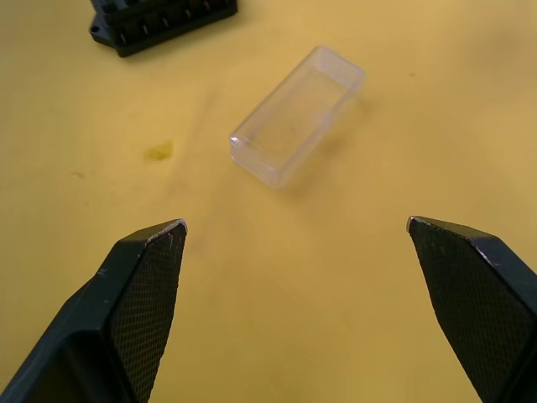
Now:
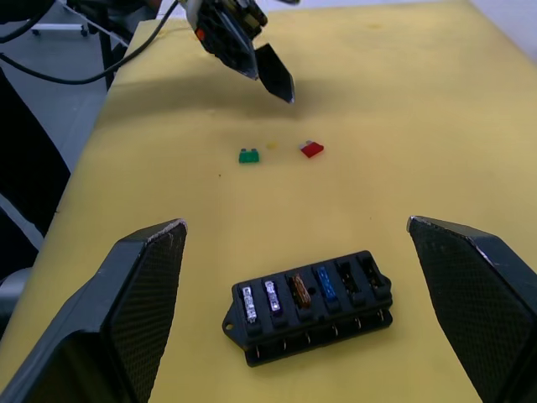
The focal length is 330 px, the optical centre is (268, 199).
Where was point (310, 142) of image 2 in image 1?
out of view
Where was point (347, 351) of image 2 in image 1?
[197, 42]
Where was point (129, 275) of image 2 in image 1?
on the gripper
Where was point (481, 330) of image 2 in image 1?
on the gripper
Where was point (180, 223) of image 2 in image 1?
on the gripper
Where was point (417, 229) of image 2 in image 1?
on the gripper
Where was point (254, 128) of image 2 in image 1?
out of view
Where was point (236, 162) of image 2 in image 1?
out of view
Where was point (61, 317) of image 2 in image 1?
on the gripper
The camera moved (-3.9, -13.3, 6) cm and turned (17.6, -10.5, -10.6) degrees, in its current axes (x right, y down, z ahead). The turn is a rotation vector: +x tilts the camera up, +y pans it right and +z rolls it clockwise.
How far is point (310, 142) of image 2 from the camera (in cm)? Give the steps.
Match in image 1: out of view, so can't triangulate
Depth ≈ 31.2 cm
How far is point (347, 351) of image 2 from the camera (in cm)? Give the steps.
Match in image 1: (197, 42)
Lens distortion: small
With the camera's turn undone = (197, 42) rotated by (-17.6, 10.5, 10.6) degrees = (280, 151)
Shift in y = 151 − 351 = -200 px
Pixels from centre = 151 − 199 = -48 px
Depth = (focal length × move down − pixels from centre × move ahead) ÷ shift = (330 × (-13.3) − (-48) × 6) ÷ (-200) = (-4389 − (-288)) ÷ (-200) = -4101 ÷ (-200) = 20.5 cm
